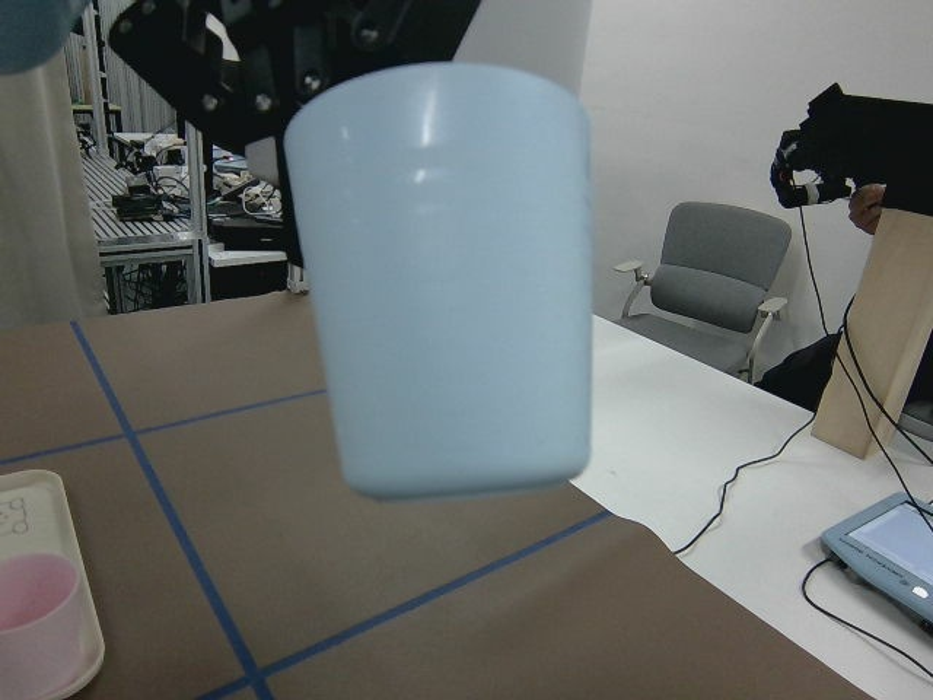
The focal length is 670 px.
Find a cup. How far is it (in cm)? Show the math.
Location: (439, 175)
Edges: (433, 63), (450, 494)
Apparent span = √((450 - 433)² + (494 - 63)²) = 431 px
True span ≈ 9.0 cm
Depth = focal length × true span / apparent span = 670 × 9.0 / 431 = 14.0 cm
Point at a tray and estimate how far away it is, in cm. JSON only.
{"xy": [37, 524], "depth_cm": 64.0}
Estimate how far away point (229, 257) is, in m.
1.846
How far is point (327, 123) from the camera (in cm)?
14.4
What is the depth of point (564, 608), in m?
0.603
